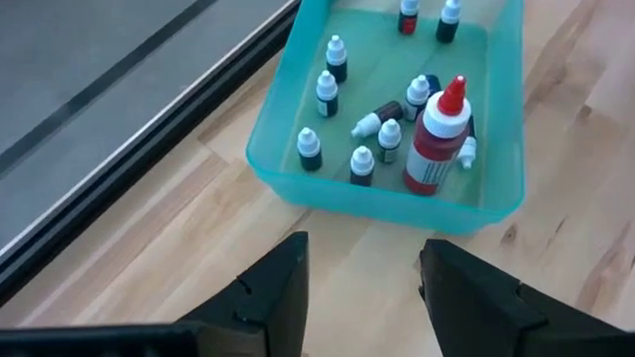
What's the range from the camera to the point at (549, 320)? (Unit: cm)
The camera is 5.9 cm from the point at (549, 320).
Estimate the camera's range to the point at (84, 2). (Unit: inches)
Approximately 70.4 in.
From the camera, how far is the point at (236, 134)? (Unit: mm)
Around 351 mm.
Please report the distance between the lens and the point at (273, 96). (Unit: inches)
Roughly 11.6 in from the viewpoint.
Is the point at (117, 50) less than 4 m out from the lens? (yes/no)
yes
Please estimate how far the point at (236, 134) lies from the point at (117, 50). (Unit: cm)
About 157.7 cm.
